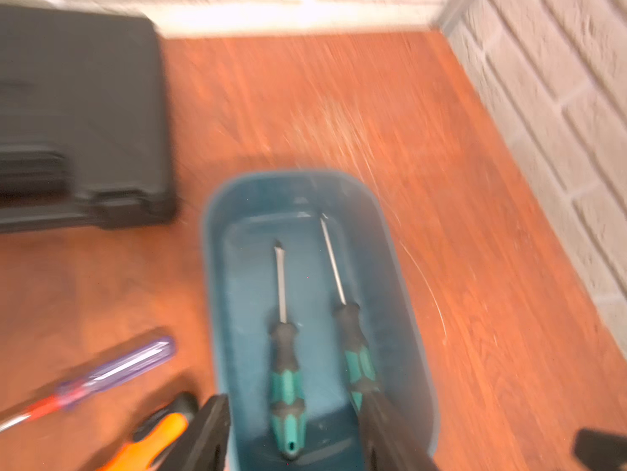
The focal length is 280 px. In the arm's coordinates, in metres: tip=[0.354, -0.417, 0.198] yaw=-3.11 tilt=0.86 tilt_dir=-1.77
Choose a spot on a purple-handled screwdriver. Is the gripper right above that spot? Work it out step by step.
Purple-handled screwdriver: pixel (139, 361)
Spot straight below the gripper: (249, 372)
Offset right in the image ≈ -0.091 m
Offset up in the image ≈ 0.010 m
Image right, in the arm's axes = (cos(yaw), sin(yaw)) = (cos(-3.11), sin(-3.11)) = (-1.000, -0.032)
Image up, in the arm's axes = (-sin(yaw), cos(yaw)) = (0.032, -1.000)
Move = offset right · image right + offset up · image up = -0.091 · (-1.000, -0.032) + 0.010 · (0.032, -1.000) = (0.091, -0.007) m
New position = tip + move = (0.354, -0.417) + (0.091, -0.007) = (0.445, -0.424) m
Distance to move = √(0.091² + (-0.007)²) = 0.091 m
Lined up (within 0.02 m)? 0.091 ≥ 0.02, so no
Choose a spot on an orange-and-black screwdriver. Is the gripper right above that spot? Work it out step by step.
Orange-and-black screwdriver: pixel (148, 445)
Spot straight below the gripper: (249, 372)
Offset right in the image ≈ -0.073 m
Offset up in the image ≈ -0.045 m
Image right, in the arm's axes = (cos(yaw), sin(yaw)) = (cos(-3.11), sin(-3.11)) = (-1.000, -0.032)
Image up, in the arm's axes = (-sin(yaw), cos(yaw)) = (0.032, -1.000)
Move = offset right · image right + offset up · image up = -0.073 · (-1.000, -0.032) + (-0.045) · (0.032, -1.000) = (0.072, 0.047) m
New position = tip + move = (0.354, -0.417) + (0.072, 0.047) = (0.426, -0.370) m
Distance to move = √(0.072² + 0.047²) = 0.086 m
Lined up (within 0.02 m)? 0.086 ≥ 0.02, so no
